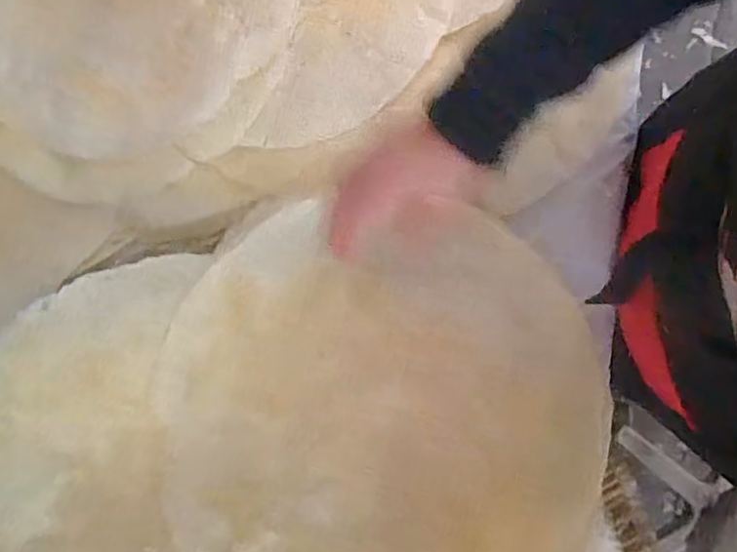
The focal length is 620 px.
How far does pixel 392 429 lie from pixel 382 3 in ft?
1.257

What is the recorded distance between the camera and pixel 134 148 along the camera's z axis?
0.597 metres

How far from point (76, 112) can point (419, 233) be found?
34.2 cm

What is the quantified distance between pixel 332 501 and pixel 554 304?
0.249m

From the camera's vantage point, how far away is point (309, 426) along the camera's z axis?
553 millimetres

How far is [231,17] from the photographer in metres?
0.566

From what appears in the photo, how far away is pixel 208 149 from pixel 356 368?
0.241m

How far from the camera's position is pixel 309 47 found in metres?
0.565

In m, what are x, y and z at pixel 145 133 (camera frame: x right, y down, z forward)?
(-0.203, -0.135, 0.594)

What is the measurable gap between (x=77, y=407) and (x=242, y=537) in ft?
0.579

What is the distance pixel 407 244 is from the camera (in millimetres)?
565

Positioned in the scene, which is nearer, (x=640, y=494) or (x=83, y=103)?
(x=640, y=494)

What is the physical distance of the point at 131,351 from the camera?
0.565m

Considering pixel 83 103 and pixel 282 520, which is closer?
pixel 282 520

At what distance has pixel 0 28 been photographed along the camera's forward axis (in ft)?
2.029

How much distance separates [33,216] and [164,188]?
0.493 feet

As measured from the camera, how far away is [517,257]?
563 mm

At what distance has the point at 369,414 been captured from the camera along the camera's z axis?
548 mm

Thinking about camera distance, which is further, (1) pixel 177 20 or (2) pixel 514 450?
(1) pixel 177 20

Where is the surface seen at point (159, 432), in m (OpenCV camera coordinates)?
(-0.169, 0.126, 0.563)

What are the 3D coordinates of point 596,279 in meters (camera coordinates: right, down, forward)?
(0.209, 0.003, 0.552)
